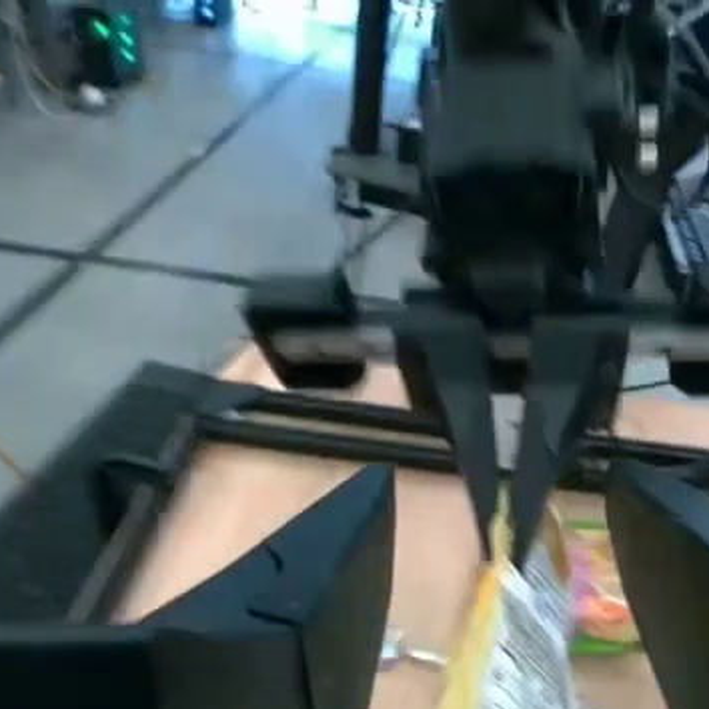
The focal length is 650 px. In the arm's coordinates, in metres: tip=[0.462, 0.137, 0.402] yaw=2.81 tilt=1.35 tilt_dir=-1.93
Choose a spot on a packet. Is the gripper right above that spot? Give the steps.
Packet: pixel (521, 631)
Spot straight below the gripper: (456, 679)
Error right in the image ≈ 0.017 m
Error up in the image ≈ 0.019 m
Image right, in the arm's axes = (cos(yaw), sin(yaw)) = (cos(2.81), sin(2.81)) = (-0.946, 0.326)
Image up, in the arm's axes = (-sin(yaw), cos(yaw)) = (-0.326, -0.946)
Move = error right × image right + error up × image up = 0.017 × (-0.946, 0.326) + 0.019 × (-0.326, -0.946) = (-0.022, -0.012) m
Goal = tip + move = (0.462, 0.137) + (-0.022, -0.012) = (0.440, 0.125) m
Distance to move = √((-0.022)² + (-0.012)²) = 0.025 m
Lined up (within 0.02 m)? 0.025 ≥ 0.02, so no
